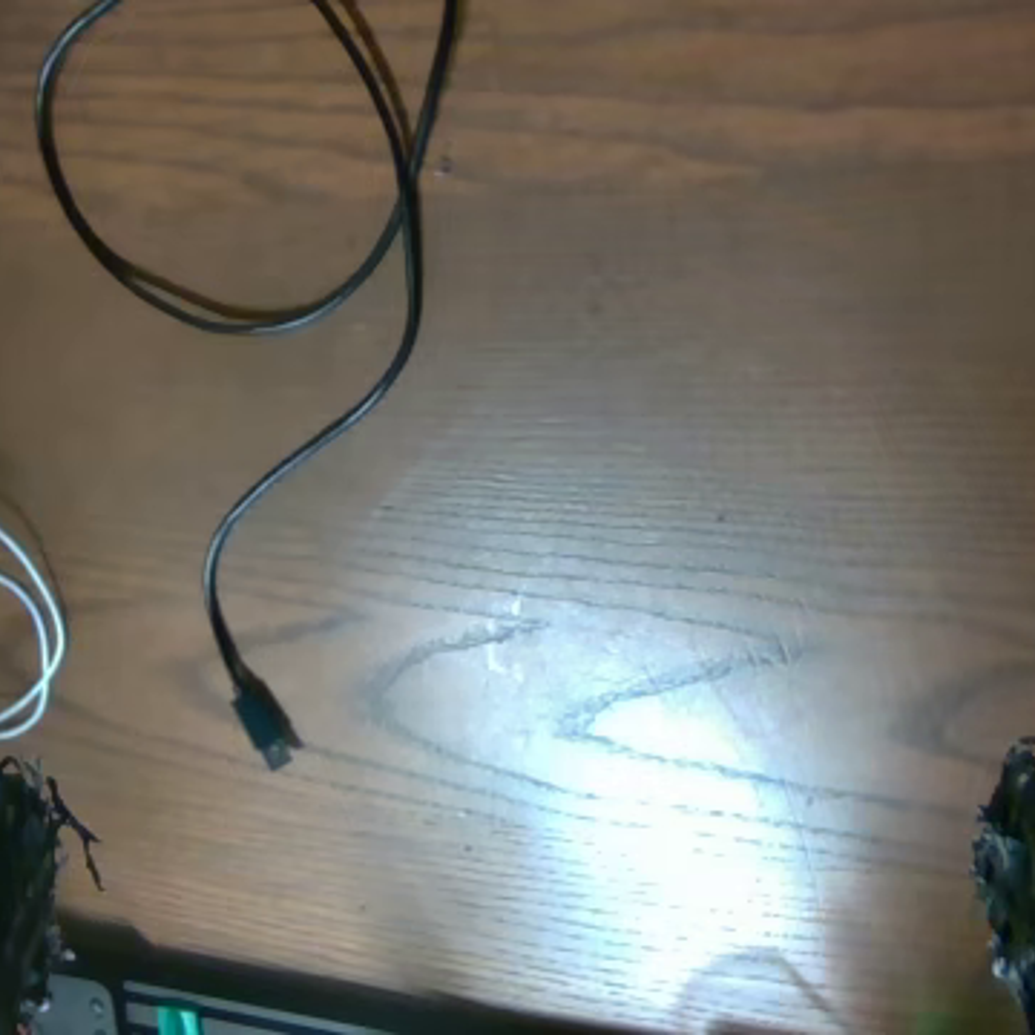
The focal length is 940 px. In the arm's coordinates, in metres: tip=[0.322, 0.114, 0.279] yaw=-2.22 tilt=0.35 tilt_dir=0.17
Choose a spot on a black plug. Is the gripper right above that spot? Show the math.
Black plug: at (257, 705)
Spot straight below the gripper: (686, 467)
Offset right in the picture ≈ -0.196 m
Offset up in the picture ≈ -0.122 m
Picture right, in the arm's axes = (cos(yaw), sin(yaw)) = (cos(-2.22), sin(-2.22)) = (-0.605, -0.797)
Picture up, in the arm's axes = (-sin(yaw), cos(yaw)) = (0.797, -0.605)
Move = offset right × picture right + offset up × picture up = -0.196 × (-0.605, -0.797) + (-0.122) × (0.797, -0.605) = (0.021, 0.230) m
New position = tip + move = (0.322, 0.114) + (0.021, 0.230) = (0.343, 0.344) m
Length of the move = √(0.021² + 0.230²) = 0.231 m
Lined up (within 0.02 m)? 0.231 ≥ 0.02, so no
